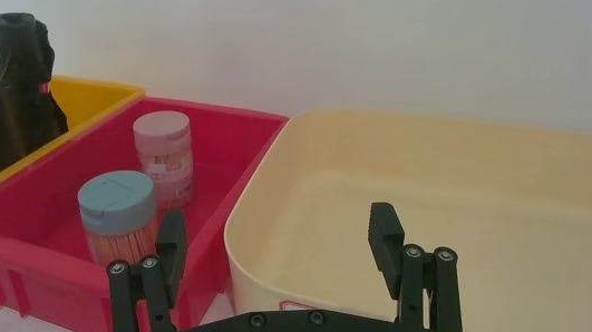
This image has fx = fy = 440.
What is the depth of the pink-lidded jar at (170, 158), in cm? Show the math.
True size ≈ 4.5 cm
Edges: (141, 163), (192, 156)
Apparent size = √((192 - 141)² + (163 - 156)²) = 51 px
Depth = focal length · true size / apparent size = 440 · 4.5 / 51 = 38.8 cm
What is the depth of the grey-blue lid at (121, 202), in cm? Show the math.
True size ≈ 4.9 cm
Edges: (78, 202), (155, 202)
Apparent size = 155 - 78 = 77 px
Depth = focal length · true size / apparent size = 440 · 4.9 / 77 = 28.0 cm
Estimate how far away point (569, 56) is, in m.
0.409
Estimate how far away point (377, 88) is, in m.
0.487
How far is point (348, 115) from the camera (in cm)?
43.0
